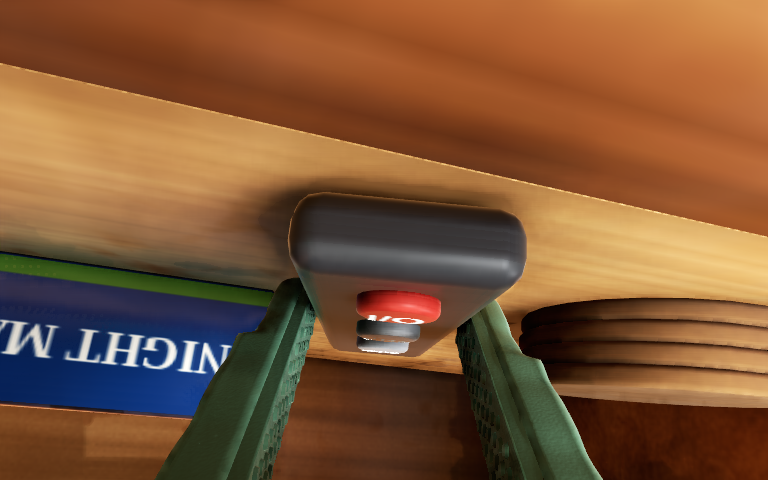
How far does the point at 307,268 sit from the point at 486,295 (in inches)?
1.36

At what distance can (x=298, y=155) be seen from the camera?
0.091 metres

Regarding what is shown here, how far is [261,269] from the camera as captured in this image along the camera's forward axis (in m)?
0.175

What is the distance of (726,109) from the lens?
0.068 metres

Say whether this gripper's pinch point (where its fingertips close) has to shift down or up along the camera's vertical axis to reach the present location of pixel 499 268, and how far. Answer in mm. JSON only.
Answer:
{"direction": "up", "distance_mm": 17}

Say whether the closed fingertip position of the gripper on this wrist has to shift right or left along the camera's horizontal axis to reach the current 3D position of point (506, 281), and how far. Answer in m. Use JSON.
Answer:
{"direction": "right", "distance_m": 0.021}

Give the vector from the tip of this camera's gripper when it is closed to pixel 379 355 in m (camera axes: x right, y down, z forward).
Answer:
(-0.005, 0.070, 0.256)

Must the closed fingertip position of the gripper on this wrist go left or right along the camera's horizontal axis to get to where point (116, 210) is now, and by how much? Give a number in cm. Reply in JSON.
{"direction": "left", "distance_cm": 6.6}

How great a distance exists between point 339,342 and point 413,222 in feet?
0.395

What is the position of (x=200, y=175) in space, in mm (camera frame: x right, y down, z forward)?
(-36, -13, 103)

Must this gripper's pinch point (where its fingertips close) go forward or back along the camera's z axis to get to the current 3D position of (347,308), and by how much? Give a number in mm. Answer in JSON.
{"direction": "back", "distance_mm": 38}

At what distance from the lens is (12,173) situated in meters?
0.111

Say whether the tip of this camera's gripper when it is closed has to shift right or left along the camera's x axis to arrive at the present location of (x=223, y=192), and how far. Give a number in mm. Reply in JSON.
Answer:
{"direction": "left", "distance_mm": 35}

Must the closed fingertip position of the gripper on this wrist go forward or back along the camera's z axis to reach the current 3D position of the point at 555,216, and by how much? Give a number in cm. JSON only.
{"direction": "back", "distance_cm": 5.9}

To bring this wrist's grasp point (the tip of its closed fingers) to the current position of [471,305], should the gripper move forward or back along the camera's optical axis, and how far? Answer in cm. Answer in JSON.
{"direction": "back", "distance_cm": 5.4}

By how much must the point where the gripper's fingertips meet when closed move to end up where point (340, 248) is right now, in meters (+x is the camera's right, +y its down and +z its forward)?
(-0.009, -0.021, -0.074)

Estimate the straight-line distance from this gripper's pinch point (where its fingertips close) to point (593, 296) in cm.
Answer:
6.7

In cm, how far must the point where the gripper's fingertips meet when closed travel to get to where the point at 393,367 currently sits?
36.7

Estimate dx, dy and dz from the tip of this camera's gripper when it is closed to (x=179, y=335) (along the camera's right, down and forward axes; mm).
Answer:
(-75, 12, 24)

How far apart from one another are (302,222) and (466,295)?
0.035 metres
